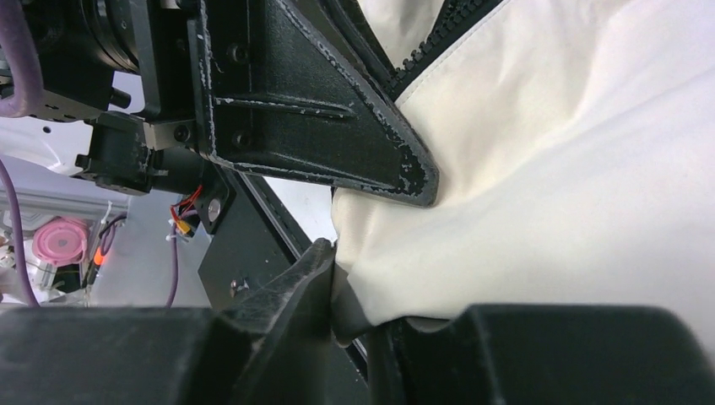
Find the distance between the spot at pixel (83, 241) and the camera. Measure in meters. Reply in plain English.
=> The spot at pixel (83, 241) is at a depth of 0.909 m.
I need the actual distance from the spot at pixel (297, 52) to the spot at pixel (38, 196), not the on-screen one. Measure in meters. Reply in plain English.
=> The direct distance between the spot at pixel (297, 52) and the spot at pixel (38, 196) works out to 0.790 m.
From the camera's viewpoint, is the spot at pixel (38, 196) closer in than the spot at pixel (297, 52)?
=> No.
